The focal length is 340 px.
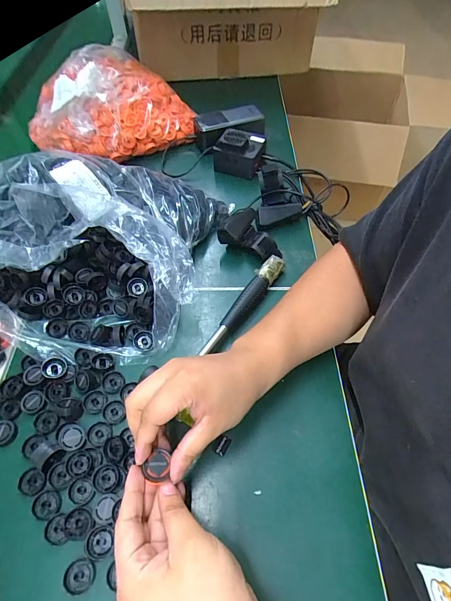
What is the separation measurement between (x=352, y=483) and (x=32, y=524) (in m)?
0.311

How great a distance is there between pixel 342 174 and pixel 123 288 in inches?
40.93

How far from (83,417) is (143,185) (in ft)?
1.054

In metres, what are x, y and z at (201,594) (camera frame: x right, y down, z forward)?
(-0.016, 0.191, 0.222)

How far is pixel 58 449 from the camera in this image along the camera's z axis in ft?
1.128

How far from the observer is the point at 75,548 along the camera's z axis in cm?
30.8

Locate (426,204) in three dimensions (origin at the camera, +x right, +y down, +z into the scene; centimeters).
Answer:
(15.5, -7.4, 26.3)

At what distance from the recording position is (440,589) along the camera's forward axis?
0.226 m

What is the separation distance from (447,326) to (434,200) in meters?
0.095

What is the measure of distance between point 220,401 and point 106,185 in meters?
0.343

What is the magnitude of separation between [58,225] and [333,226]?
397mm

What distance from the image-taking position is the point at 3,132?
3.684 ft

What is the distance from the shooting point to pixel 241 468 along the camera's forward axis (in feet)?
1.148

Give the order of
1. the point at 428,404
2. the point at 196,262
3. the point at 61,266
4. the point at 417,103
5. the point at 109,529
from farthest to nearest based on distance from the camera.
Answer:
the point at 417,103, the point at 196,262, the point at 61,266, the point at 109,529, the point at 428,404

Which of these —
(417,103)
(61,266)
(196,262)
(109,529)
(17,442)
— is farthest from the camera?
(417,103)

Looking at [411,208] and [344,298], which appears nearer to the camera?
[411,208]

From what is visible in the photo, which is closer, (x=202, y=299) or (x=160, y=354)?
(x=160, y=354)

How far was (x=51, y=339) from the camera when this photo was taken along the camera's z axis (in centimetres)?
42.0

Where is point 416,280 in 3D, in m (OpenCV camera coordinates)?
(0.155, -0.016, 0.276)

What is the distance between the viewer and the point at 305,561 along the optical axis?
1.015 feet

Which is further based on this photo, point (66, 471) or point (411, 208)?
point (66, 471)

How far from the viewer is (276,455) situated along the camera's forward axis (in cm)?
35.7

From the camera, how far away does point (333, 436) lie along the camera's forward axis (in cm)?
36.4
